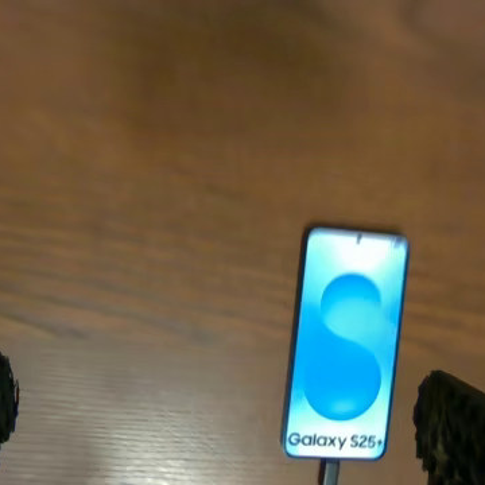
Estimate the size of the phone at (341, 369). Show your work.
Real size ≈ 15.8 cm
Opposite edges: (332, 457), (357, 231)
Size in pixels = sqrt((357 - 332)^2 + (457 - 231)^2) = 227 px
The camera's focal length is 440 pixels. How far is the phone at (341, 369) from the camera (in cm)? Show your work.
Distance from the camera = focal length * real size / size in pixels = 440 * 15.8 / 227 = 30.6 cm
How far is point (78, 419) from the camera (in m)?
0.28
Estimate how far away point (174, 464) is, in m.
0.29
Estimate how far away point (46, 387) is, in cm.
28.1
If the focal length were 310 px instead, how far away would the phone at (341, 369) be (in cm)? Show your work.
Distance from the camera = focal length * real size / size in pixels = 310 * 15.8 / 227 = 21.6 cm
